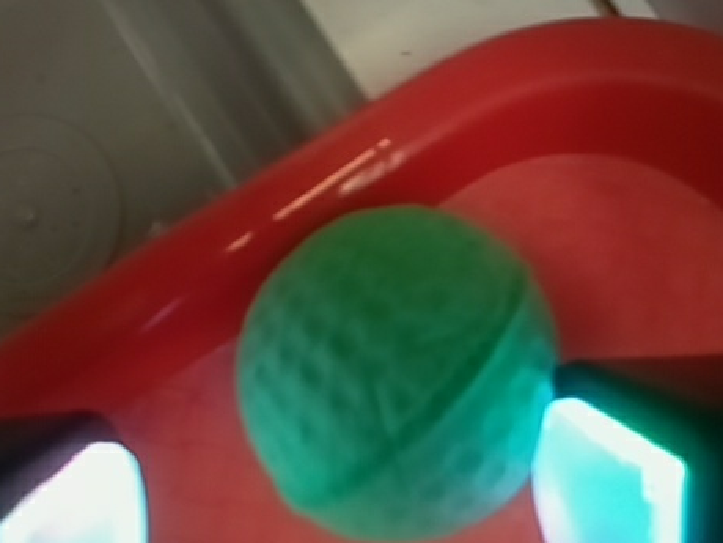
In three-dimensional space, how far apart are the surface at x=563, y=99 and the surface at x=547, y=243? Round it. 2 centimeters
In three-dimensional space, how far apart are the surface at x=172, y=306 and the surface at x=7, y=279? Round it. 8 centimeters
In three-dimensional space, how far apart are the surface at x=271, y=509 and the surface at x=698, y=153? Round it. 9 centimeters
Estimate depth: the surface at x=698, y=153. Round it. 8 centimeters
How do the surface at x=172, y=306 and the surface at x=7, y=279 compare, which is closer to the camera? the surface at x=172, y=306
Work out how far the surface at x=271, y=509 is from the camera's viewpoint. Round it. 8 centimeters
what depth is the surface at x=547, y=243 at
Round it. 8 centimeters
